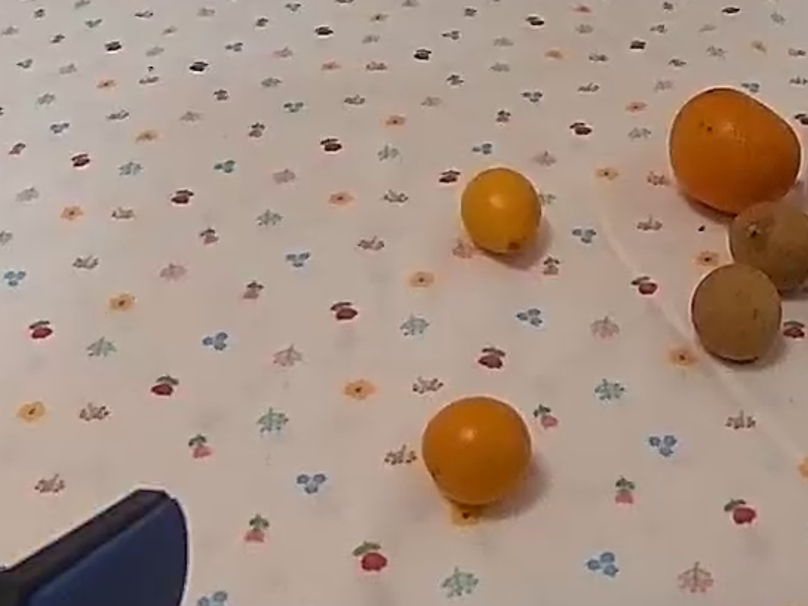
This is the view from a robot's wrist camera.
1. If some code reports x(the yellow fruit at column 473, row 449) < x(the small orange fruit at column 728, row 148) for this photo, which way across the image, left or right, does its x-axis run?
Right
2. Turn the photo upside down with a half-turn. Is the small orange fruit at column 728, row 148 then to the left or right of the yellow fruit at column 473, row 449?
Left
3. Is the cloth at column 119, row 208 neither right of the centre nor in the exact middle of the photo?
Yes
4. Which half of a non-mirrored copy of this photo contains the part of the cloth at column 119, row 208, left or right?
Left
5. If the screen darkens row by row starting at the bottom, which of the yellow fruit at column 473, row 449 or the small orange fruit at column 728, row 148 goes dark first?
The yellow fruit
